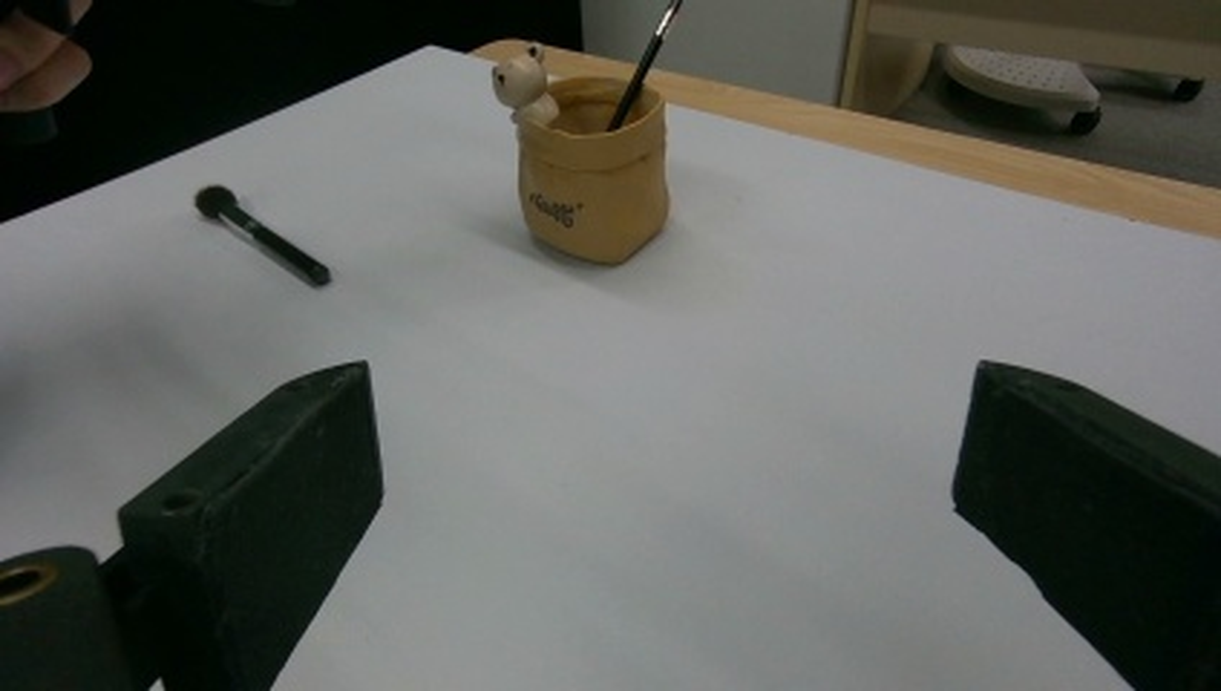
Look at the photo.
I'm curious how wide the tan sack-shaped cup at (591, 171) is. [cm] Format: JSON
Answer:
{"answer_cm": 7.6}
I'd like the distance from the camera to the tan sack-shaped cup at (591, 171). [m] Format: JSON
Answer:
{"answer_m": 0.305}
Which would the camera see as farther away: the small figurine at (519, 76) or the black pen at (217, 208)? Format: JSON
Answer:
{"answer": "black pen"}
